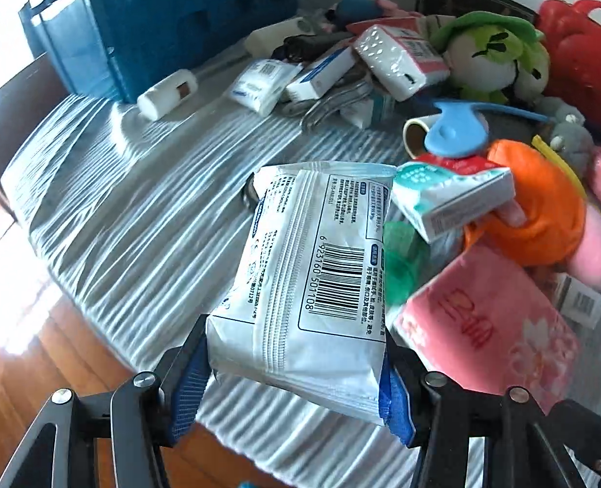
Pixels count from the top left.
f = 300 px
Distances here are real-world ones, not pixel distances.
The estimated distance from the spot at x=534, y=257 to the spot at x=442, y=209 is 9.5 centimetres.
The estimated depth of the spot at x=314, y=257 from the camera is 10.4 centimetres.
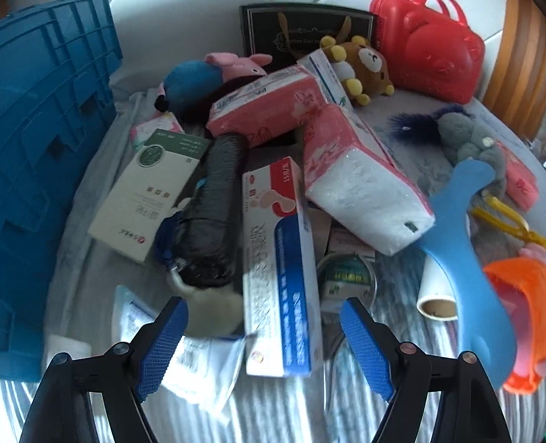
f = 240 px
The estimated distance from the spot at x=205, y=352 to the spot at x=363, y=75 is 44.3 centimetres.
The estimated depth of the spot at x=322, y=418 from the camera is 12.4 centimetres.
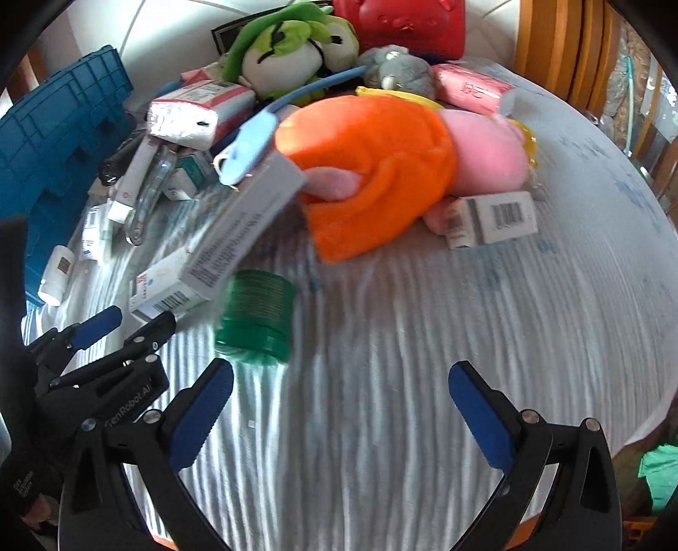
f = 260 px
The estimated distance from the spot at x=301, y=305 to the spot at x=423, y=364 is 8.1 centimetres.
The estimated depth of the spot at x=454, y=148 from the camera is 12.8 centimetres.
